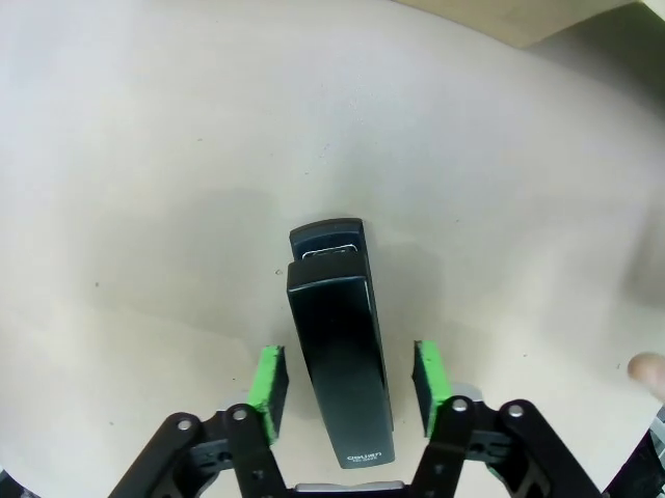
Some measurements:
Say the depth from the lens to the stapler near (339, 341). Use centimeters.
12.7 centimeters.
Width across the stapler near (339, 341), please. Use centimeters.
2.8 centimeters.
